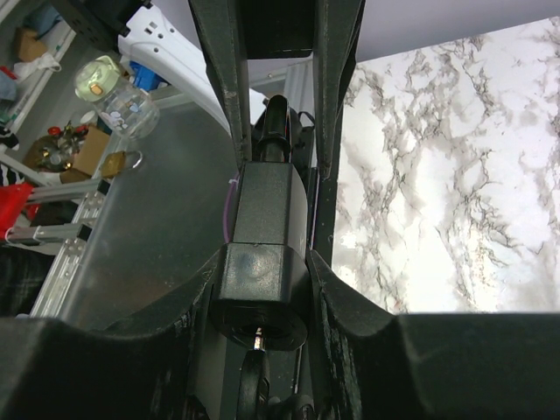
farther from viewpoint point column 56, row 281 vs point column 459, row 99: Point column 56, row 281
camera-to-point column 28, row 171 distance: 167.7cm
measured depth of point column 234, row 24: 13.6cm
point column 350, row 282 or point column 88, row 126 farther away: Point column 88, row 126
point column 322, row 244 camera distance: 51.9cm
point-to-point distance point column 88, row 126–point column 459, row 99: 204.5cm
